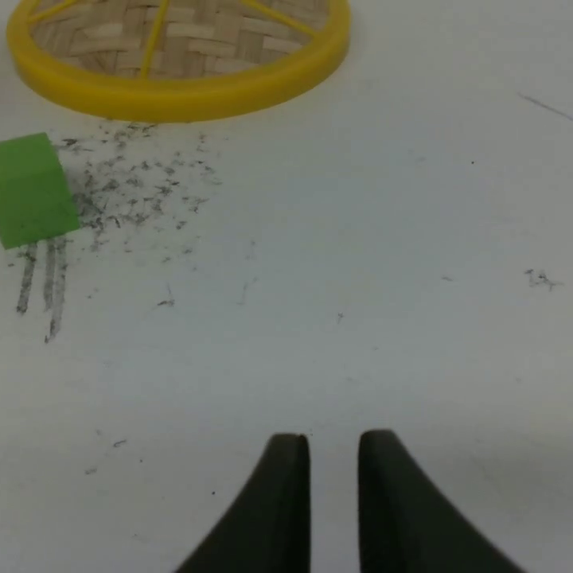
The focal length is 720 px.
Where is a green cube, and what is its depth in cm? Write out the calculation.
Pixel: (20, 172)
Opposite edges: (9, 140), (41, 239)
Size in the image = sqrt((41 - 9)**2 + (239 - 140)**2) = 104 px
Physical size ~ 4.6 cm
Distance from the camera = focal length * physical size / size in the image = 720 * 4.6 / 104 = 31.8 cm
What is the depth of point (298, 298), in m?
0.30
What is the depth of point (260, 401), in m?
0.27
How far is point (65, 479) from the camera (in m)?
0.25
